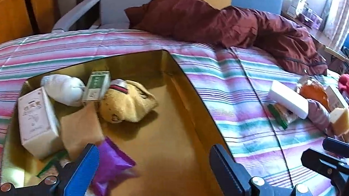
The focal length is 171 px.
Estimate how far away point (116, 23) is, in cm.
92.9
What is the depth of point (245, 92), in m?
0.308
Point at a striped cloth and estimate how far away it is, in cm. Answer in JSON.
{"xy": [227, 82], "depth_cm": 33.3}
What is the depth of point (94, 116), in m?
0.219
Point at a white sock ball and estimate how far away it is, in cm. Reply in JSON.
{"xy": [64, 89], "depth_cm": 23.7}
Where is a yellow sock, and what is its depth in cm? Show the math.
Position in the image: (129, 105)
Endpoints: (105, 92), (145, 116)
Span in pixels = sqrt((145 - 105)^2 + (116 - 92)^2) = 47 px
Physical span ≈ 6.4 cm
Depth = focal length * physical span / span in pixels = 171 * 6.4 / 47 = 23.3 cm
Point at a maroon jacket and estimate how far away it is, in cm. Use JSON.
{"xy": [241, 23], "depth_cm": 35.4}
